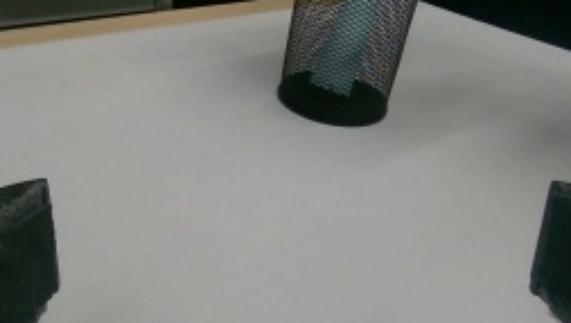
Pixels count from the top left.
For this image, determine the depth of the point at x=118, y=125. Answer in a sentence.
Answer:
In camera coordinates, the point at x=118, y=125 has a depth of 29.7 cm.
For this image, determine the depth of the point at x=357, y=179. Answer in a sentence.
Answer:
In camera coordinates, the point at x=357, y=179 has a depth of 29.4 cm.
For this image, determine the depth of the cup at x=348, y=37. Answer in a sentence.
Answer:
In camera coordinates, the cup at x=348, y=37 has a depth of 31.6 cm.
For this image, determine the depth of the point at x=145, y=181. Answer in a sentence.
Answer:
In camera coordinates, the point at x=145, y=181 has a depth of 25.6 cm.
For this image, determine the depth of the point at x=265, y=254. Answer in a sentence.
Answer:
In camera coordinates, the point at x=265, y=254 has a depth of 22.7 cm.
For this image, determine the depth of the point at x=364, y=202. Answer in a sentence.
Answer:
In camera coordinates, the point at x=364, y=202 has a depth of 27.6 cm.
